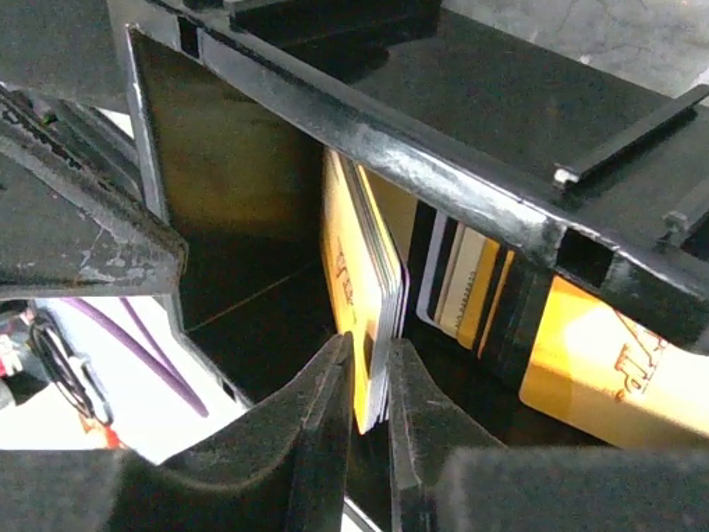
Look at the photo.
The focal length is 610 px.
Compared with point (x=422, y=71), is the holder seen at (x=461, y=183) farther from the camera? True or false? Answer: False.
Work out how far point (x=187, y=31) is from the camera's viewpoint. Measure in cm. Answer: 12.0 cm.
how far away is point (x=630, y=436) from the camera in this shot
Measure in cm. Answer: 15.7 cm.
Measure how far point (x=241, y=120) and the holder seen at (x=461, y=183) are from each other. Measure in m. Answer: 0.107 m.
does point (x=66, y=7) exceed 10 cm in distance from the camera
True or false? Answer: True.
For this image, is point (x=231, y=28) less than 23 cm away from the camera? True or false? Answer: True.
